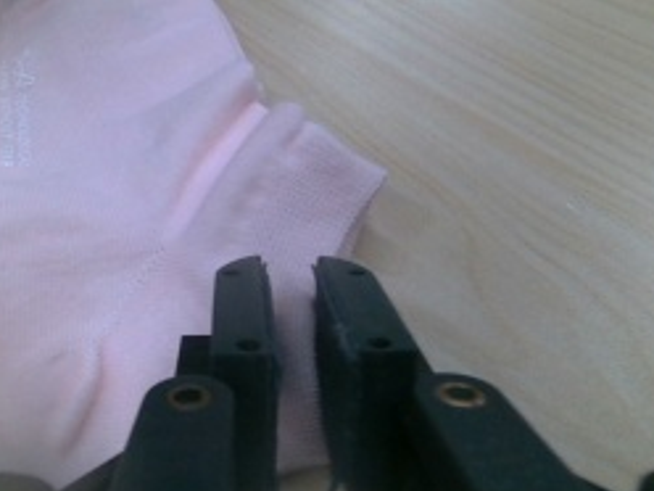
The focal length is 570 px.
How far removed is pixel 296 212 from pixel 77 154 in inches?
2.25

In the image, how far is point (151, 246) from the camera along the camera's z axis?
11.4cm

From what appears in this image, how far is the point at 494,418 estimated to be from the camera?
0.225 feet

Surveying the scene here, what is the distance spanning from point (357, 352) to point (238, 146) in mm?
75

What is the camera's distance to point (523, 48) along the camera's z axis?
188 mm

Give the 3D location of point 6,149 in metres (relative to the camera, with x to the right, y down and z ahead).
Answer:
(-0.081, -0.025, 0.135)

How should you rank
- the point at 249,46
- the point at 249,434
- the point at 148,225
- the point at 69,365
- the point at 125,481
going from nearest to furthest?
the point at 125,481 → the point at 249,434 → the point at 69,365 → the point at 148,225 → the point at 249,46

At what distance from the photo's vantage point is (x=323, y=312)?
8.9 centimetres

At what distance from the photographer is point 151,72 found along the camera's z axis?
0.511 feet

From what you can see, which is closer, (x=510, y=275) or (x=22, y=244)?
(x=22, y=244)

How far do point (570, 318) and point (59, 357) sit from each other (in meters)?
0.11

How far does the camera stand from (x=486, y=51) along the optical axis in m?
0.19

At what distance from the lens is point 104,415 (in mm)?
91

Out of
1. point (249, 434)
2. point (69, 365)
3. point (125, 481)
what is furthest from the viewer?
point (69, 365)

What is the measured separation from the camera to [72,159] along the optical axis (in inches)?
5.20

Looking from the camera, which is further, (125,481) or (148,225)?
(148,225)

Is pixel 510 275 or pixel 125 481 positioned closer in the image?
pixel 125 481

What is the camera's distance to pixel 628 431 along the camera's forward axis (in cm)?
11.9

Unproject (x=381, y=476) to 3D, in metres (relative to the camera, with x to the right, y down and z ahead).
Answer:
(0.007, 0.031, 0.076)

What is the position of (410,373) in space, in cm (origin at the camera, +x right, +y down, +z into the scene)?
(1.0, 1.7, 7.5)

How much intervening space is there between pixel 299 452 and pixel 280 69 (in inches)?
4.69

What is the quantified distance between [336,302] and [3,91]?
0.12 meters
